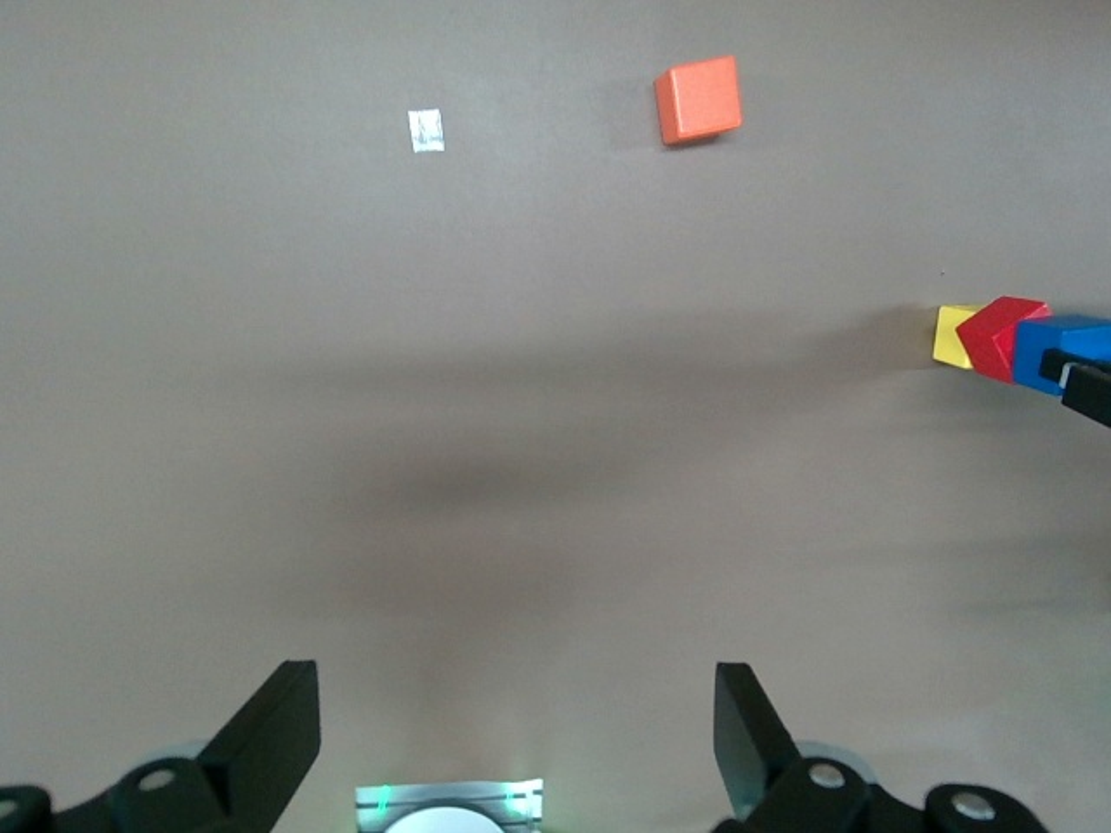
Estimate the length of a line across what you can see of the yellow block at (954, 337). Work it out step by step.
True size ~ 5.0 cm
Endpoints: (950, 363), (960, 306)
Size in pixels = sqrt((960 - 950)**2 + (363 - 306)**2) = 58 px
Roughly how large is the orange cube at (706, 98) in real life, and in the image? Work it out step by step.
True size ~ 6.0 cm
Endpoints: (658, 108), (739, 92)
Size in pixels = sqrt((739 - 658)**2 + (108 - 92)**2) = 83 px
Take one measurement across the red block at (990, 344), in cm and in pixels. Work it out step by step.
True size ~ 6.4 cm
Endpoints: (976, 371), (1016, 298)
Size in pixels = sqrt((1016 - 976)**2 + (371 - 298)**2) = 83 px
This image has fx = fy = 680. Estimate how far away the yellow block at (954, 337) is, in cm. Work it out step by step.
Distance from the camera = focal length * true size / size in pixels = 680 * 5.0 / 58 = 58.6 cm
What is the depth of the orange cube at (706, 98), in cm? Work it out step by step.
Distance from the camera = focal length * true size / size in pixels = 680 * 6.0 / 83 = 49.2 cm
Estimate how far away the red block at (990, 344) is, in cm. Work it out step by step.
Distance from the camera = focal length * true size / size in pixels = 680 * 6.4 / 83 = 52.4 cm
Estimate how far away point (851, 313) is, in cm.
60.3
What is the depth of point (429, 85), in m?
0.518
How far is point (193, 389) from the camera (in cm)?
56.6
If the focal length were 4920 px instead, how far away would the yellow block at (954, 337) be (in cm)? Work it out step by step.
Distance from the camera = focal length * true size / size in pixels = 4920 * 5.0 / 58 = 424.1 cm
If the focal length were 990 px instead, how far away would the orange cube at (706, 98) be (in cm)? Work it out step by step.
Distance from the camera = focal length * true size / size in pixels = 990 * 6.0 / 83 = 71.6 cm
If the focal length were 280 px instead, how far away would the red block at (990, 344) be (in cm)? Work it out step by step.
Distance from the camera = focal length * true size / size in pixels = 280 * 6.4 / 83 = 21.6 cm
